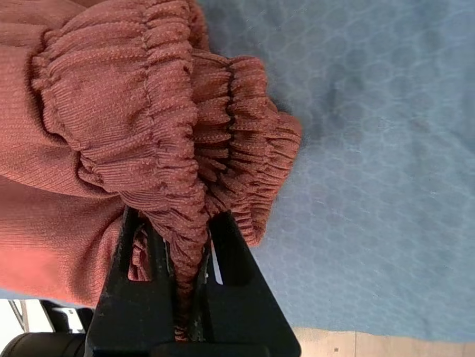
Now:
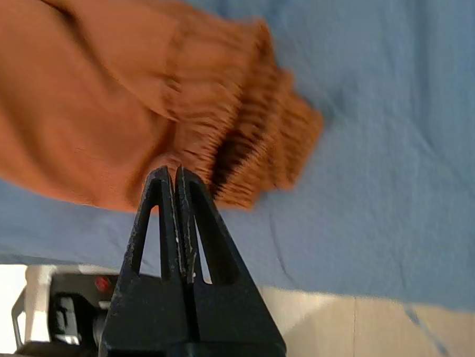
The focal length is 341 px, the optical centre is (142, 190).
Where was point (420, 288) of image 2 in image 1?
[452, 339]
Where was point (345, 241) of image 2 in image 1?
[343, 296]
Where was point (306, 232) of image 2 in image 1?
[287, 285]
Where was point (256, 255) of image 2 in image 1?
hidden
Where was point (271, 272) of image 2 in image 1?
hidden
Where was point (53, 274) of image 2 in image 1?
hidden
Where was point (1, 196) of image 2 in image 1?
out of view
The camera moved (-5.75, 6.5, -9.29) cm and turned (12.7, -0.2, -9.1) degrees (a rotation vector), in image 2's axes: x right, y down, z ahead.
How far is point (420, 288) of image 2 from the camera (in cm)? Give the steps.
Same point in image 1: (452, 339)
Lens distortion: small
With the camera's turn undone = (452, 339) rotated by (-12.7, 0.2, 9.1) degrees = (465, 500)
Shift in y = 500 - 288 = 212 px
Pixels from centre = 500 - 190 = 310 px
Depth = (focal length * move down - pixels from centre * move ahead) / shift = (341 * 6.5 - 310 * (-9.29)) / 212 = (2216.5 - (-2879.9)) / 212 = 5096.4 / 212 = 24.0 cm
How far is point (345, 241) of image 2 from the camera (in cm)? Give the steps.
Same point in image 1: (343, 296)
Lens distortion: small
With the camera's turn undone = (343, 296) rotated by (-12.7, 0.2, 9.1) degrees = (340, 423)
Shift in y = 423 - 241 = 182 px
Pixels from centre = 423 - 190 = 233 px
Depth = (focal length * move down - pixels from centre * move ahead) / shift = (341 * 6.5 - 233 * (-9.29)) / 182 = (2216.5 - (-2164.57)) / 182 = 4381.07 / 182 = 24.1 cm
